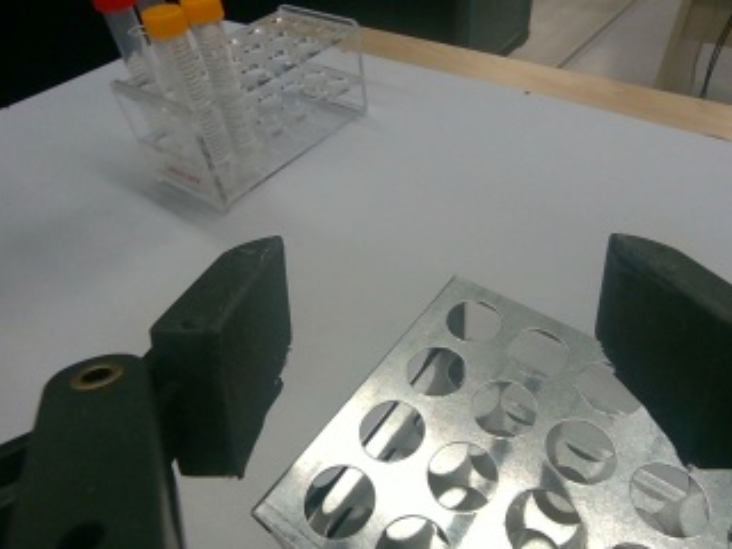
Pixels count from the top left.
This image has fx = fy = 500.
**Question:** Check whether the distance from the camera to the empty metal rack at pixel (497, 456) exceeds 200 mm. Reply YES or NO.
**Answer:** NO

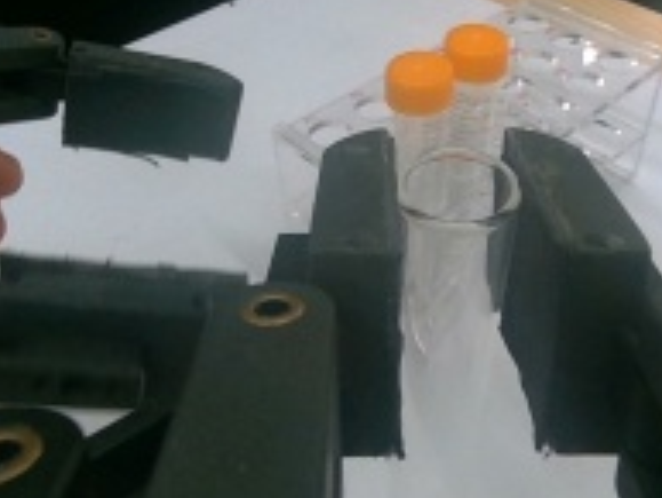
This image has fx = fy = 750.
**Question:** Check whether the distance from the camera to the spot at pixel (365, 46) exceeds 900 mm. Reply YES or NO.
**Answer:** NO

